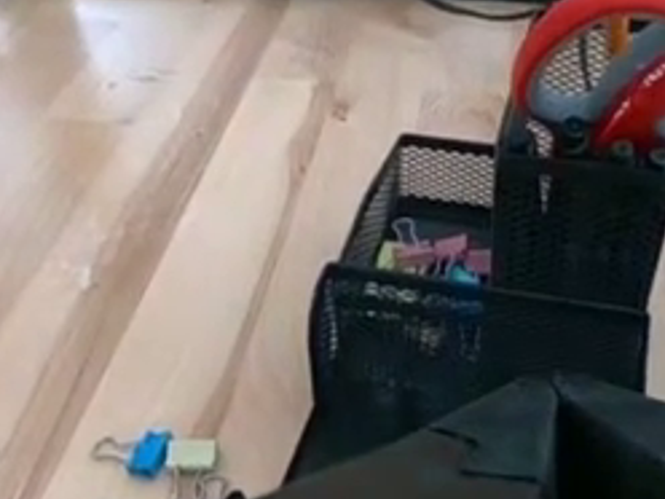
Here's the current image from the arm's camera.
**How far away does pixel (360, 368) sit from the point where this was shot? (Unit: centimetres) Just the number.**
29.1

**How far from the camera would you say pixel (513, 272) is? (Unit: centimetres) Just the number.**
28.3

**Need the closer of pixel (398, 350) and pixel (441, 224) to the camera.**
pixel (398, 350)

